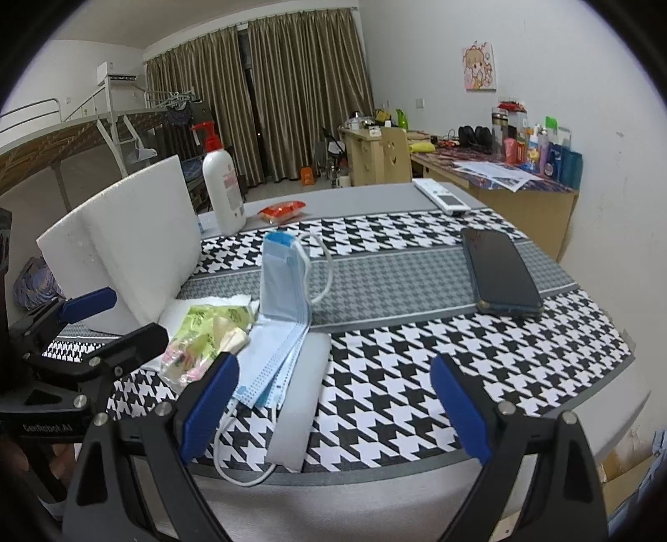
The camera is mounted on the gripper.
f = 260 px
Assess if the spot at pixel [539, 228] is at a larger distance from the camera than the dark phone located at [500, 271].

Yep.

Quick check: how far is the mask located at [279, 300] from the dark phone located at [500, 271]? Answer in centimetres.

22.9 cm.

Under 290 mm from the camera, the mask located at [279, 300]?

Yep.

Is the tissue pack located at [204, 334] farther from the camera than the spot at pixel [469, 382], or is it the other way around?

The tissue pack located at [204, 334].

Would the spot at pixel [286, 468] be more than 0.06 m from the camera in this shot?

Yep.

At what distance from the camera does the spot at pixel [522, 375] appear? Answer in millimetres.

151 mm.

